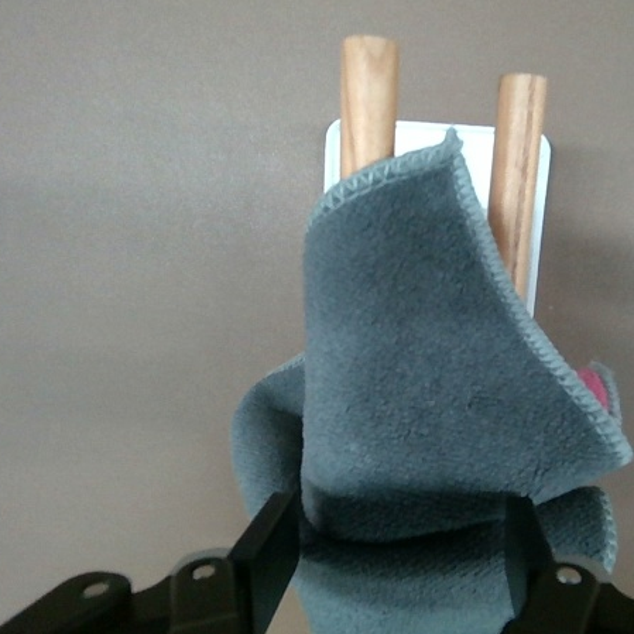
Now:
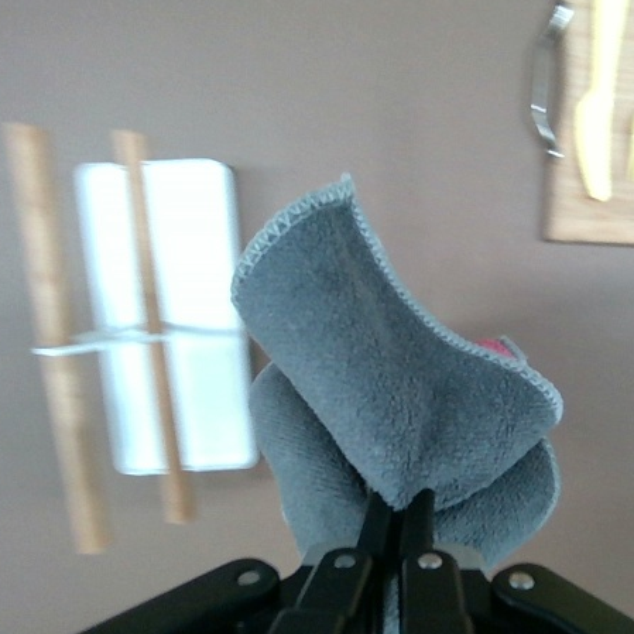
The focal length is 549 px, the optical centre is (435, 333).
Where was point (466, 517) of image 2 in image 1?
moved
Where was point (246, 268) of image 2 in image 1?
moved
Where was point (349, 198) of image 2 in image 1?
moved
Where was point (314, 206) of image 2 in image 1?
moved
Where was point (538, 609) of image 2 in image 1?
on the gripper
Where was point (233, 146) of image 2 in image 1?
[561, 113]
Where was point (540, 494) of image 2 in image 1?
moved
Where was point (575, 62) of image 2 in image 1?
out of view
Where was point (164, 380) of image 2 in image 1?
hidden
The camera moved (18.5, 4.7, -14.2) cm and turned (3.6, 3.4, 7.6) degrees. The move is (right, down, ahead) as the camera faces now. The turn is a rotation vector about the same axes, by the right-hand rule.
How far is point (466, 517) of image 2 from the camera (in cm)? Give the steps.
Match in image 1: it moved, so can't triangulate
Estimated depth ≈ 16.9 cm
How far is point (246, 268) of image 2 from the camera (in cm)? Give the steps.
Match in image 1: it moved, so can't triangulate
Estimated depth ≈ 14.4 cm
